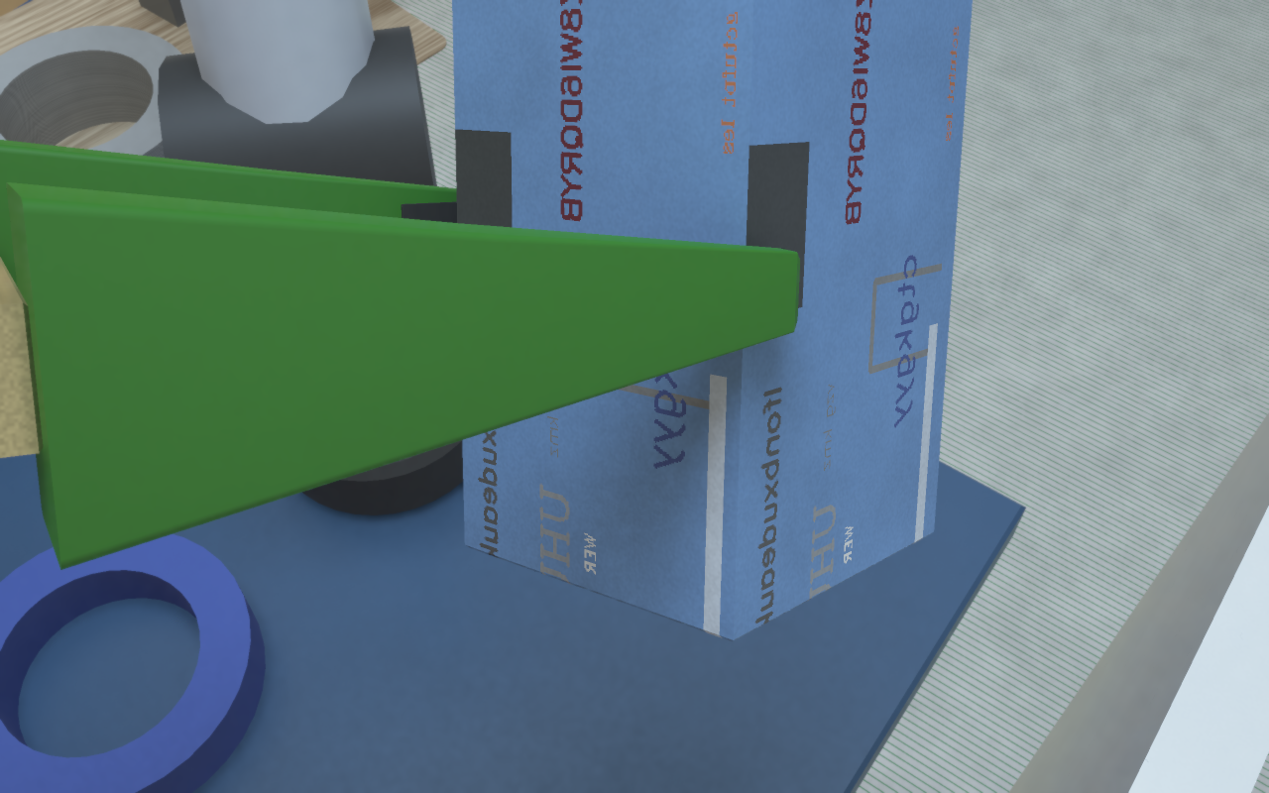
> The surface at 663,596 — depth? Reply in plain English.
Looking through the camera, the surface at 663,596 is about 22.3cm away.
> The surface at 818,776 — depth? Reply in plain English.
Looking through the camera, the surface at 818,776 is about 48.0cm away.
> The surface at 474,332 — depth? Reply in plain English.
Looking through the camera, the surface at 474,332 is about 16.2cm away.
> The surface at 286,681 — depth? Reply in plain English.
Looking through the camera, the surface at 286,681 is about 50.3cm away.
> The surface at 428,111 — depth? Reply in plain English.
Looking through the camera, the surface at 428,111 is about 206.9cm away.
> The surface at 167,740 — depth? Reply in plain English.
Looking through the camera, the surface at 167,740 is about 46.4cm away.
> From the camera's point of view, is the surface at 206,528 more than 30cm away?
yes
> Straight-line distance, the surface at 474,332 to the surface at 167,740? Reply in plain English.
The surface at 474,332 and the surface at 167,740 are 36.2cm apart.
